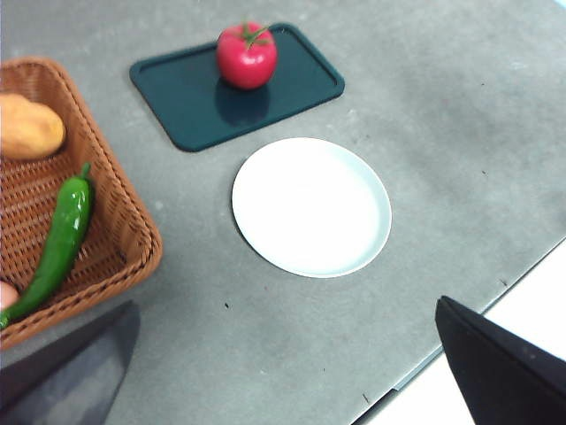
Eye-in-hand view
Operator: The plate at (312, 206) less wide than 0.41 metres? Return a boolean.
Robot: True
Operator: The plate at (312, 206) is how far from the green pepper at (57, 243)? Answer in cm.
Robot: 26.3 centimetres.
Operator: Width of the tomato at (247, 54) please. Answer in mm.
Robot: 78 millimetres.
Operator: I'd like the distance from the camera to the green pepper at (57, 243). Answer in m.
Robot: 0.366 metres.
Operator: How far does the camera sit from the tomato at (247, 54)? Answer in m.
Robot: 0.498 metres.
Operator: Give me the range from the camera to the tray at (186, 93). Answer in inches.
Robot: 20.8 inches.
